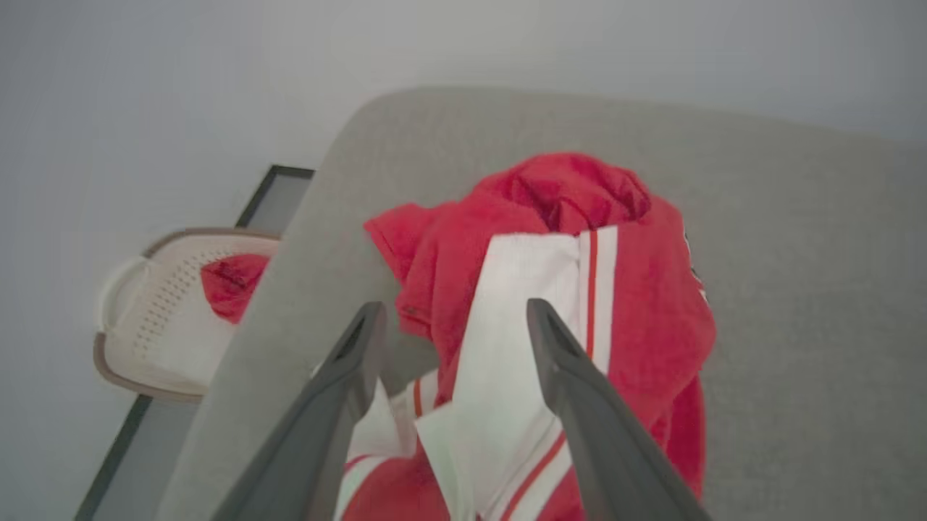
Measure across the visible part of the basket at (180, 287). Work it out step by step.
Physical size: about 26.5 cm
Edges: (130, 389), (210, 228)
Apparent size = sqrt((210 - 130)^2 + (389 - 228)^2) = 180 px
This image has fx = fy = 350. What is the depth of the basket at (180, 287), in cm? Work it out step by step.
Depth = focal length * physical size / apparent size = 350 * 26.5 / 180 = 51.5 cm
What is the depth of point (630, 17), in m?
0.402
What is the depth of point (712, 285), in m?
0.239
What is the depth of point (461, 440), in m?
0.153
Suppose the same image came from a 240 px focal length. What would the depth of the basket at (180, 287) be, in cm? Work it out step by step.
Depth = focal length * physical size / apparent size = 240 * 26.5 / 180 = 35.3 cm
